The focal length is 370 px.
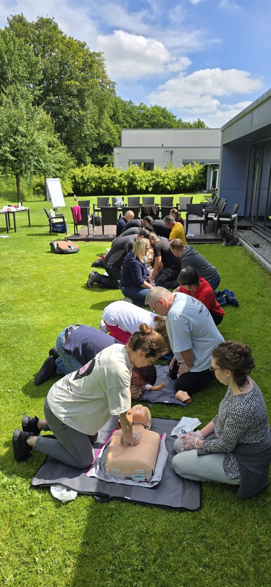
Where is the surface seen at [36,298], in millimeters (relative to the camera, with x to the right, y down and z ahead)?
(-2012, 104, 7602)

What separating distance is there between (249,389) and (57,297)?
5610mm

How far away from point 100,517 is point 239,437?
118cm

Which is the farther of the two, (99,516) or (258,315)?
(258,315)

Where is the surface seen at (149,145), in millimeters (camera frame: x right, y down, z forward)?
(1437, -15657, 39406)

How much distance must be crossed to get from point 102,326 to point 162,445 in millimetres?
2176

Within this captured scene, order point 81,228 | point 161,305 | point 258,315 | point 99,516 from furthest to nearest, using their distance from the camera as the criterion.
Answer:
1. point 81,228
2. point 258,315
3. point 161,305
4. point 99,516

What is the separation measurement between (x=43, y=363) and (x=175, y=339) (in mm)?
1831

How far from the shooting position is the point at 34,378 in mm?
4586

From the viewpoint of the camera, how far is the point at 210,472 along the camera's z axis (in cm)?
287

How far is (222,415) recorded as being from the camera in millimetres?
2799

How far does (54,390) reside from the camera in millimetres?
2949

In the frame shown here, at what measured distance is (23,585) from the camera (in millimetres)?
2312

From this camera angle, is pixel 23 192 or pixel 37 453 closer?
pixel 37 453

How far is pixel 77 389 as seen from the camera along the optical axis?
2811mm

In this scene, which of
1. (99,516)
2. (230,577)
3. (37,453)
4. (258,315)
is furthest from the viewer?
(258,315)

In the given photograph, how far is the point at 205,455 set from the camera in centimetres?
290

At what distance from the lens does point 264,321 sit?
6.09 meters

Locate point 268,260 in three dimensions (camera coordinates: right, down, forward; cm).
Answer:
(336, -82, 941)

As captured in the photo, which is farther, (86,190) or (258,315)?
(86,190)

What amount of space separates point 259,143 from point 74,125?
98.3 feet

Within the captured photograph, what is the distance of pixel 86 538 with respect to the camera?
8.45 feet

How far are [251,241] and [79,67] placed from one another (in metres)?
37.6
